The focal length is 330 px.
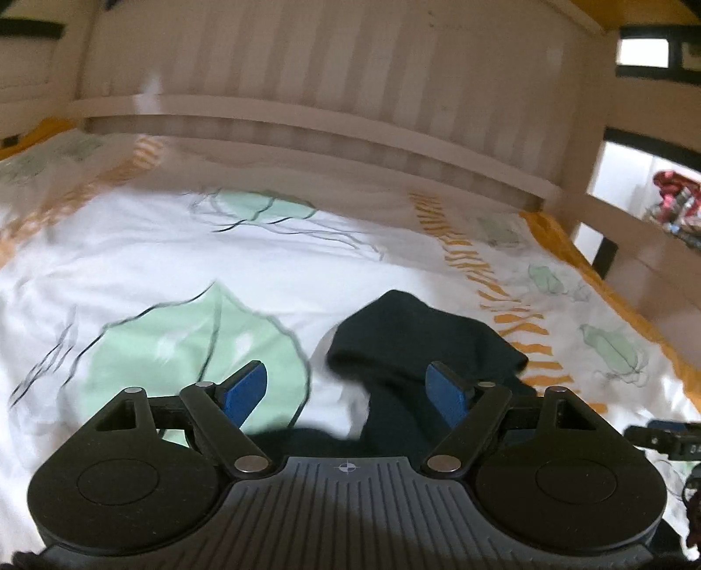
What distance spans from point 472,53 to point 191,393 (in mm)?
1123

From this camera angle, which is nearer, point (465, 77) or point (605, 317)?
point (605, 317)

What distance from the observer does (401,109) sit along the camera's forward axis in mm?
856

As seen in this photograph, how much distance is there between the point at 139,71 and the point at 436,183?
40.20 inches

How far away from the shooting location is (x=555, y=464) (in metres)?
0.052

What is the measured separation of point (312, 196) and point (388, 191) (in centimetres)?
24.0

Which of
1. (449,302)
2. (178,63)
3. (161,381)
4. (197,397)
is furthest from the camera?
(178,63)

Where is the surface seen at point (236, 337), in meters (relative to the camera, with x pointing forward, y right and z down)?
(0.312, -0.110, 0.044)

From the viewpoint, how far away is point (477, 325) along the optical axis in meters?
0.386

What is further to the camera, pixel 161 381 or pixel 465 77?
pixel 465 77

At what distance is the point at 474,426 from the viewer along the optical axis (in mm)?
74

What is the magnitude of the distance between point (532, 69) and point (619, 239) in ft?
2.063

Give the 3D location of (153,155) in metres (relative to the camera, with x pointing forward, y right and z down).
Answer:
(0.726, -0.534, -0.380)

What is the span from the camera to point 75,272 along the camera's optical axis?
1.017 ft

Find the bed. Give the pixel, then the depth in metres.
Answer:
(132, 246), 0.388 metres

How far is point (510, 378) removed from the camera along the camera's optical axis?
30.5 cm

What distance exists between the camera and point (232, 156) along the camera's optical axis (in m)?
0.824

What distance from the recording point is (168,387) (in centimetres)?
22.8
